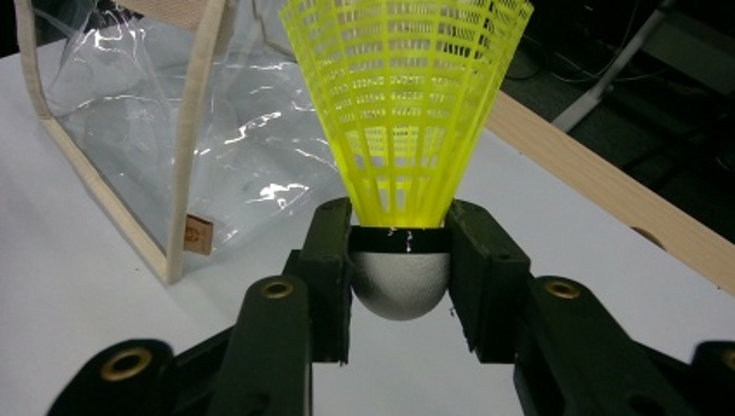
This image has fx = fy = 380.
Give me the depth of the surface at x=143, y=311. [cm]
25.0 centimeters

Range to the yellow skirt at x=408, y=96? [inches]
3.3 inches

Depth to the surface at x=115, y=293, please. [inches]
10.0 inches

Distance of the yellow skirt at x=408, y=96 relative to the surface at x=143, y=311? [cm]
24.9 centimeters

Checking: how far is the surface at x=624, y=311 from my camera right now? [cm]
29.9 centimeters

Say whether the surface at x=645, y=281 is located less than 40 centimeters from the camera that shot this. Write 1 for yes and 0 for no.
1

